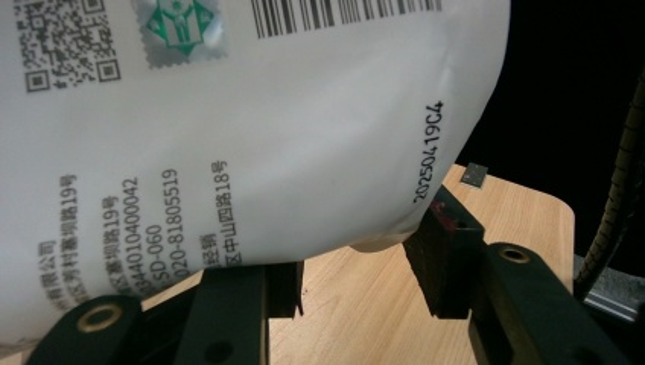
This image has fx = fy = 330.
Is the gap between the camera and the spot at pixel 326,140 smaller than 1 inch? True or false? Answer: false
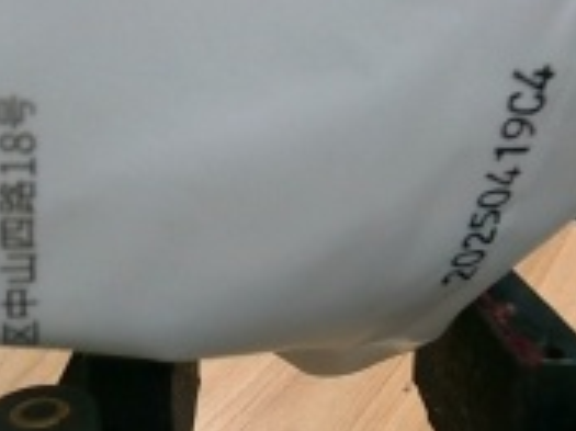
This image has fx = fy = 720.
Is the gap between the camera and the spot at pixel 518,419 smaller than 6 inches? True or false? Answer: true
